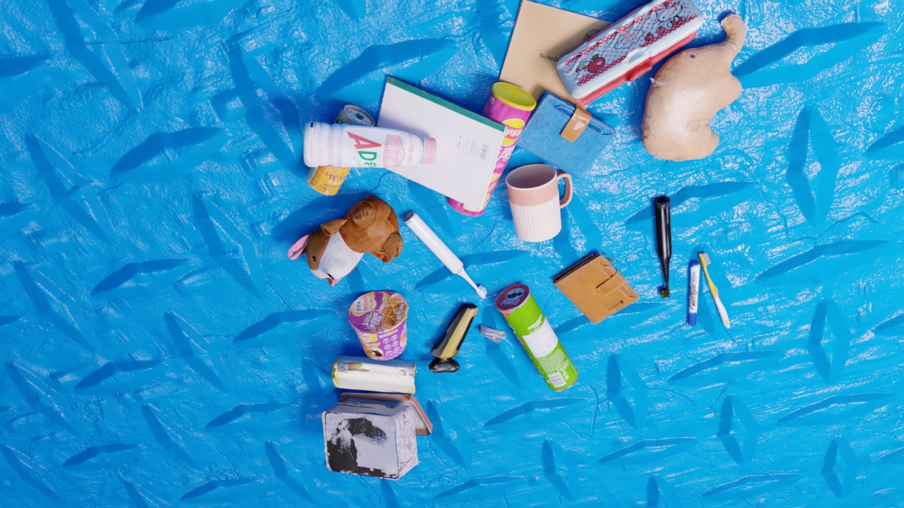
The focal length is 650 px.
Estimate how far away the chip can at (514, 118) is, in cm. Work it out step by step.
Edges: (518, 85), (465, 214)
Physical size across the line of sight ~ 22.1 cm
Size in the image = sqrt((518 - 465)**2 + (214 - 85)**2) = 139 px
Distance from the camera = focal length * physical size / size in the image = 650 * 22.1 / 139 = 103.3 cm
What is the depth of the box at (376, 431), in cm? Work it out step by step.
Edges: (322, 427), (432, 427)
Physical size across the line of sight ~ 22.7 cm
Size in the image = 432 - 322 = 110 px
Distance from the camera = focal length * physical size / size in the image = 650 * 22.7 / 110 = 134.1 cm
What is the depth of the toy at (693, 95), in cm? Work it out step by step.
Edges: (731, 12), (666, 160)
Physical size across the line of sight ~ 24.2 cm
Size in the image = sqrt((731 - 666)**2 + (160 - 12)**2) = 162 px
Distance from the camera = focal length * physical size / size in the image = 650 * 24.2 / 162 = 97.1 cm
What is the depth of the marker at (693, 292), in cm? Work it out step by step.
Edges: (695, 259), (690, 325)
Physical size across the line of sight ~ 12.4 cm
Size in the image = sqrt((695 - 690)**2 + (325 - 259)**2) = 66 px
Distance from the camera = focal length * physical size / size in the image = 650 * 12.4 / 66 = 122.1 cm
